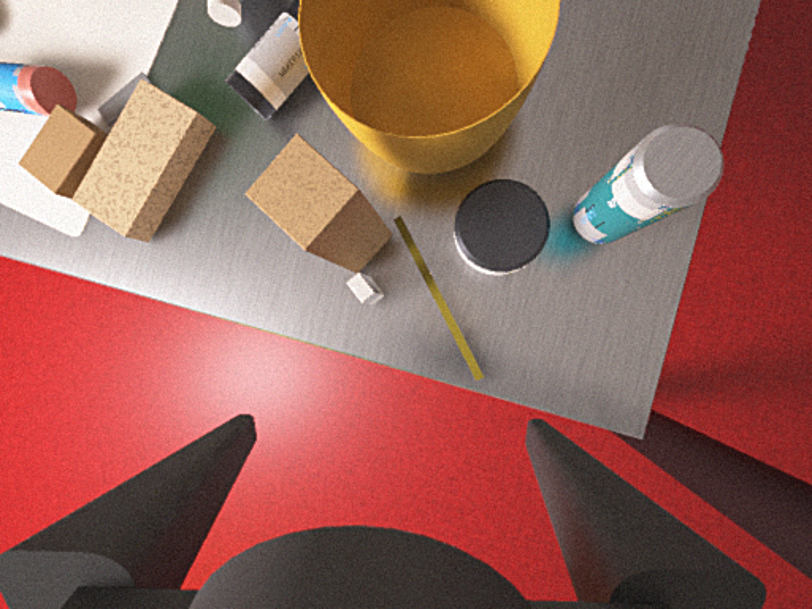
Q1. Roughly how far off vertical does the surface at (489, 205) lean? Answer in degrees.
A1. approx. 90 deg

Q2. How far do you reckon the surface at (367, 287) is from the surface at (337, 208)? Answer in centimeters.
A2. approx. 10.3 centimeters

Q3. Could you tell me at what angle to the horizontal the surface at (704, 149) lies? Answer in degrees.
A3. approx. 1 deg

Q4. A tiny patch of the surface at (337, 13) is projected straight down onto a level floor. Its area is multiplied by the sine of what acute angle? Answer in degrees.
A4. approx. 7 deg

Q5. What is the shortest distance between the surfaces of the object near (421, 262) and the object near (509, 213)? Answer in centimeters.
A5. approx. 3.4 centimeters

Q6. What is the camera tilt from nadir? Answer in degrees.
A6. approx. 7 deg

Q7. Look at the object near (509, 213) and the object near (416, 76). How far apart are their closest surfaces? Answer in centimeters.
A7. approx. 2.6 centimeters

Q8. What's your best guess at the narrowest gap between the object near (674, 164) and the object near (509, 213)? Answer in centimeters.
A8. approx. 2.8 centimeters

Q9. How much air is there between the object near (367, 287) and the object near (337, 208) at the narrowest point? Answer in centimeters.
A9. approx. 1.2 centimeters

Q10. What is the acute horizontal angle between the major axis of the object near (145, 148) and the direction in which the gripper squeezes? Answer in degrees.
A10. approx. 59 deg

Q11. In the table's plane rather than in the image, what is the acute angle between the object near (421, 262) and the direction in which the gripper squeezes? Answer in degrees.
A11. approx. 62 deg

